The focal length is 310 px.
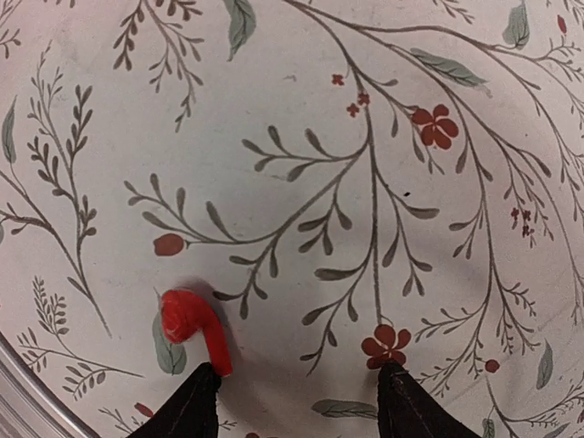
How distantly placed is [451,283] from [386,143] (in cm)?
5.0

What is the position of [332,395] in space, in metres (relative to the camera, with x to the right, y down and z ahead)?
(0.014, 0.061, 0.095)

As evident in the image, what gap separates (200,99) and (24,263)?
0.097 m

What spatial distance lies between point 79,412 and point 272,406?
91 mm

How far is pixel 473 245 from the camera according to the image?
91mm

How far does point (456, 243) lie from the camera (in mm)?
91

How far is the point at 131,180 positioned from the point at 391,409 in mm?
107

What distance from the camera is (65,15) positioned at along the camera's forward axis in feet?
0.277

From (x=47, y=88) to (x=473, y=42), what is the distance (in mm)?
158

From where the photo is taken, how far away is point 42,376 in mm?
96

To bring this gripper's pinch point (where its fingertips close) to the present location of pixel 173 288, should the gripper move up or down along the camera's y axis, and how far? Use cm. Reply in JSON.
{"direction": "up", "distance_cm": 3.0}

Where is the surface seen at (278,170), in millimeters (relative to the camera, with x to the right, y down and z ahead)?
(-4, -14, 89)

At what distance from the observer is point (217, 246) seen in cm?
9.1

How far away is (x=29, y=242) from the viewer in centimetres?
9.2

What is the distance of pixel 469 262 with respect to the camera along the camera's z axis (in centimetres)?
9.1

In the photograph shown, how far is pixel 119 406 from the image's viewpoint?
96 mm

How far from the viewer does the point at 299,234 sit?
9.1cm

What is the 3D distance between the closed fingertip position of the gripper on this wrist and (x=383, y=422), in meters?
0.034

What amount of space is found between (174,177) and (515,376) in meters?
0.150

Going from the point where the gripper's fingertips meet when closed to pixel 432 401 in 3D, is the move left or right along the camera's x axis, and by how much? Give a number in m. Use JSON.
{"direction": "right", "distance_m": 0.034}

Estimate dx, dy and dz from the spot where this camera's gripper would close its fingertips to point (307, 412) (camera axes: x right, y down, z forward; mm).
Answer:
(4, 17, 2)

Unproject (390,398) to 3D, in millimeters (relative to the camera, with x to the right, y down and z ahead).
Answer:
(29, 55, 80)
